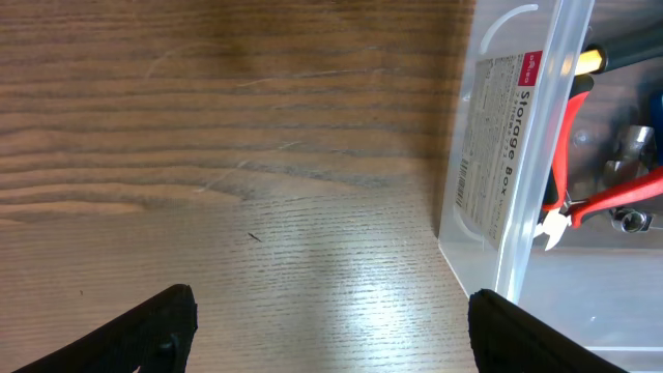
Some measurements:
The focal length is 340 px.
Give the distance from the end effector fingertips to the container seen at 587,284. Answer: ~246 millimeters
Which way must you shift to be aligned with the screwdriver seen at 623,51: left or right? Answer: right
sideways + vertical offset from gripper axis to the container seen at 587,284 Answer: right by 190 millimeters / down by 102 millimeters
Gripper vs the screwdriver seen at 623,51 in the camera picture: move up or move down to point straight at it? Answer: up
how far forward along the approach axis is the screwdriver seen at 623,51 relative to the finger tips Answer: ~126 millimeters
